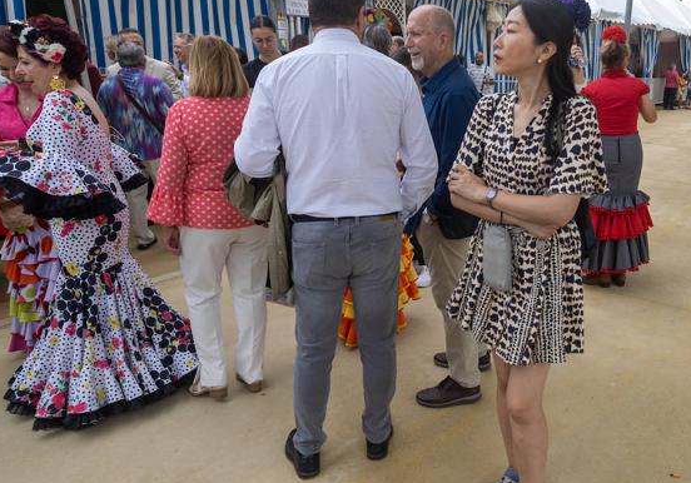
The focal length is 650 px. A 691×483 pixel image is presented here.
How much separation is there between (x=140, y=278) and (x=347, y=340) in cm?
120

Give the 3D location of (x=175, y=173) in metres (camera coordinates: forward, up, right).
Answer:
(2.78, 0.29, -0.73)

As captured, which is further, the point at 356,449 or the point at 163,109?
the point at 163,109

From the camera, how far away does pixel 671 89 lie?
21363mm

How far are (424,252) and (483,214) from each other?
1.00 metres

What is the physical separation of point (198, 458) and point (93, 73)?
3.95 meters

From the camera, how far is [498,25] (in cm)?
1311

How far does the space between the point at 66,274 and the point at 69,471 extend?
89 cm

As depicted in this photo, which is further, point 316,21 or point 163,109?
point 163,109

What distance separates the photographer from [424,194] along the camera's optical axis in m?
2.51

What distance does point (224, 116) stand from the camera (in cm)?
277

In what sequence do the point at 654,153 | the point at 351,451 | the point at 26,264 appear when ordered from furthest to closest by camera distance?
the point at 654,153, the point at 26,264, the point at 351,451

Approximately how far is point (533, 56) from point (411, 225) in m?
1.16

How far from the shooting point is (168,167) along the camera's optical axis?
2779mm

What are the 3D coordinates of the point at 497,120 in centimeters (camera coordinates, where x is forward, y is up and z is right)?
(206, 37, 47)

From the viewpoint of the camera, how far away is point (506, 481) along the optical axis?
229 cm

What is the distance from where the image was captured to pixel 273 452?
2.68 m

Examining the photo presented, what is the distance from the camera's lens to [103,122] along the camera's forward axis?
2.96 meters

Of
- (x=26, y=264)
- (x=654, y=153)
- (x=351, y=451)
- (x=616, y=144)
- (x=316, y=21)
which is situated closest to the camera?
(x=316, y=21)

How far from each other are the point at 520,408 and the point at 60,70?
241cm

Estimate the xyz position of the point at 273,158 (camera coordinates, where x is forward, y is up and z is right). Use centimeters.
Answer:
(228, 29, -25)

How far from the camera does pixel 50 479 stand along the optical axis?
2.49 meters

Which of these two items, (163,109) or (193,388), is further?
(163,109)
